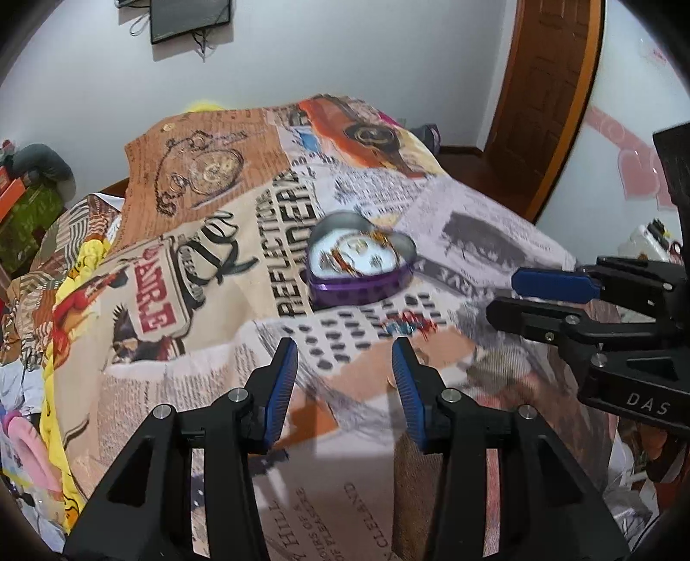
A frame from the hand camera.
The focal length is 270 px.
(1) Along the viewing direction, how far away is the printed bedspread at (207, 276)? Answer in a sentence.
Solution: The depth is 10.3 in.
(2) Compare the depth of the purple heart-shaped tin at (360, 268) and pixel (528, 168); which is closer to the camera? Answer in a sentence.
Solution: The purple heart-shaped tin at (360, 268) is nearer.
(3) Depth of pixel (160, 93) from the viewer? Tell me briefly.
Solution: 32.3 in.
(4) For this photo, is pixel (428, 301) or pixel (317, 444) closer to the camera? Tell me briefly.
Solution: Looks like pixel (317, 444).
